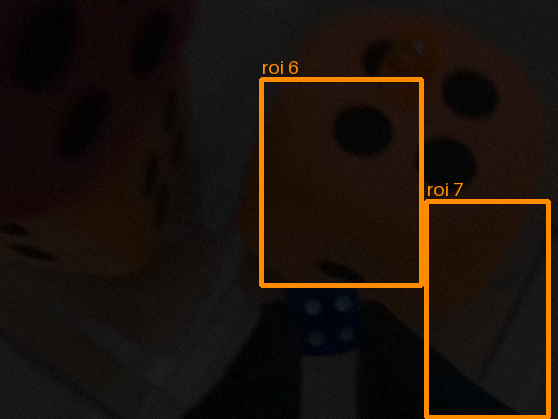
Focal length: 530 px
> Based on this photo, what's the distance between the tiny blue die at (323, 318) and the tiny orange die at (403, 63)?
0.121 m.
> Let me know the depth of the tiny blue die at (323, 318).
0.099 m.
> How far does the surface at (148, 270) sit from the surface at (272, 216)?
0.089 m.
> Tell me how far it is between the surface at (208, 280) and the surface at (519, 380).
0.153 m.
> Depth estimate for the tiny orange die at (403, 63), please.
0.190 m.
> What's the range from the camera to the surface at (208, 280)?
0.252 m.
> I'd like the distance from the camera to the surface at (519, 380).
0.247 m.
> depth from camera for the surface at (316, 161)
0.175 m.
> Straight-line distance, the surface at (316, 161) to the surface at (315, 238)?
0.028 m.
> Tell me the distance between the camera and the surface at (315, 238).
0.185 m.
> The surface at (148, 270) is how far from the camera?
0.250 m.
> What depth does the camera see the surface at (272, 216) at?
0.190 m.
